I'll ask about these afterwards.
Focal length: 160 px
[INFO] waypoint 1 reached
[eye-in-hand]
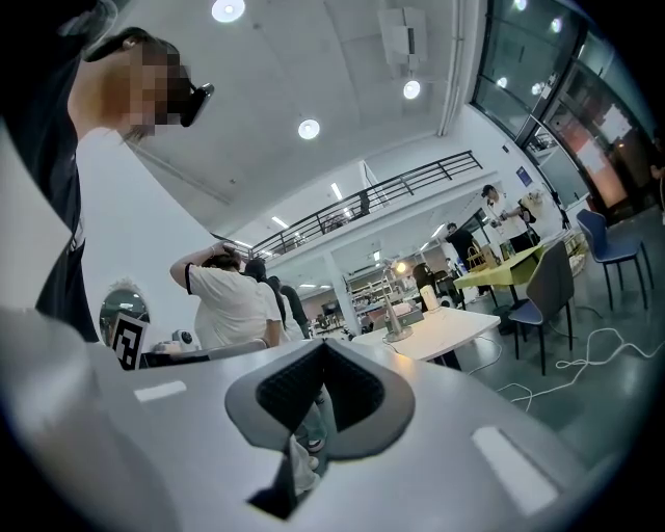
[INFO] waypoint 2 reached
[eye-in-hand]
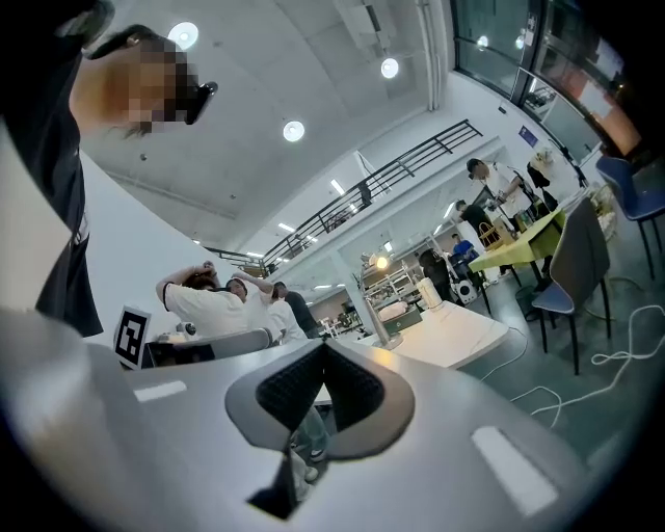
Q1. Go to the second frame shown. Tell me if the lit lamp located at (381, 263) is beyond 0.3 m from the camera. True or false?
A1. True

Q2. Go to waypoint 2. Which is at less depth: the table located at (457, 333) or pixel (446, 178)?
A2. The table located at (457, 333)

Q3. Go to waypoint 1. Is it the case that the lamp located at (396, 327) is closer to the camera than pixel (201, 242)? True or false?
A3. True

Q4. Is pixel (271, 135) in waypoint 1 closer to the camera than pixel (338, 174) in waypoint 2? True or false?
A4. True

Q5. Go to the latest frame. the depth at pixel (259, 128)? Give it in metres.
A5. 3.28 m

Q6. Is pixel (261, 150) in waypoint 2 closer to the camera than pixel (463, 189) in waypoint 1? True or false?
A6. False

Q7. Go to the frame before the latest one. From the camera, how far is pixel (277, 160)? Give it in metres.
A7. 4.38 m

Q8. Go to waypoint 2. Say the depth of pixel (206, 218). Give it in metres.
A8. 4.86 m

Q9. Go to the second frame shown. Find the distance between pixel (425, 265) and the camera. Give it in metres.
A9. 1.56 m

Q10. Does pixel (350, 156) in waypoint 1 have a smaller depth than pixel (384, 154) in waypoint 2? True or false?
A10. False

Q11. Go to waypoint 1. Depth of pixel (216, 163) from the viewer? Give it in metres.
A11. 3.71 m

